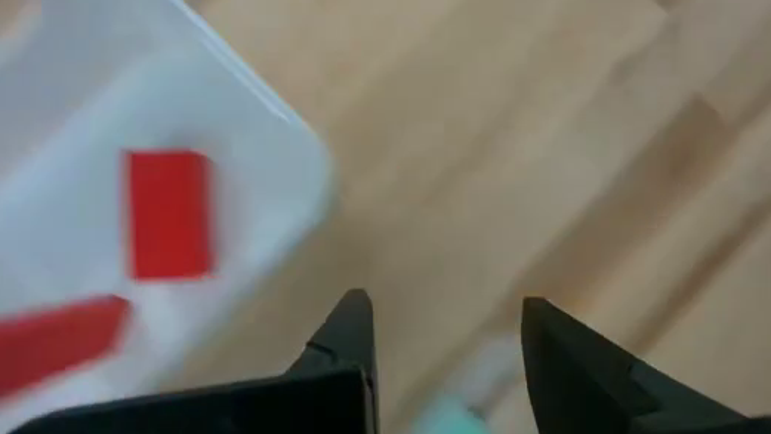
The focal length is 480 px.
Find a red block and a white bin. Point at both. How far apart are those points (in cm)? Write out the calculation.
Red block: pixel (169, 174), depth: about 21.7 cm
White bin: pixel (116, 79), depth: about 24.1 cm
Offset in the image plane: about 6.6 cm
Depth offset = 24.1 - 21.7 = 2.4 cm
Straight-line distance = sqrt(offset in the image plane^2 + depth offset^2) = sqrt(6.6^2 + 2.4^2) = 7.0 cm
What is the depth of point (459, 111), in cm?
26.3
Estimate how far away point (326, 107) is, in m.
0.254
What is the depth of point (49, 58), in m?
0.238
